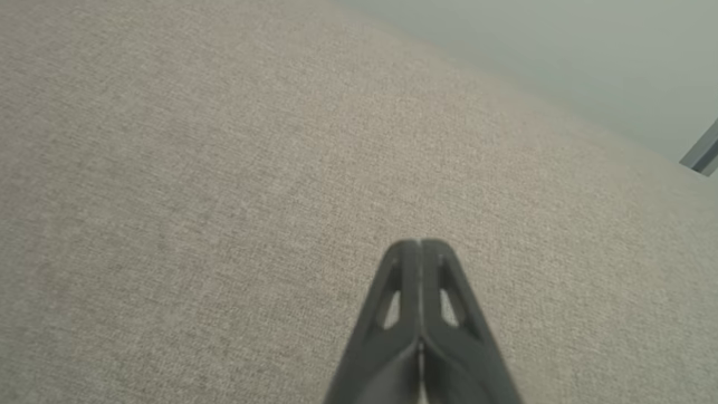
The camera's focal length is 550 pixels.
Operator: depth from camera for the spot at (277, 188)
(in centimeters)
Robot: Approx. 26.7 cm
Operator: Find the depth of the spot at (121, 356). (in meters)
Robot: Approx. 0.193 m
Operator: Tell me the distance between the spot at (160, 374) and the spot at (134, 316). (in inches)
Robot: Approx. 0.9 in
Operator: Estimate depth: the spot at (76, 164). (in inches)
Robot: Approx. 9.4 in
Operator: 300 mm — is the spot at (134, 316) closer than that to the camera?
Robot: Yes
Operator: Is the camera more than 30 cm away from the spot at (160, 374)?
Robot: No
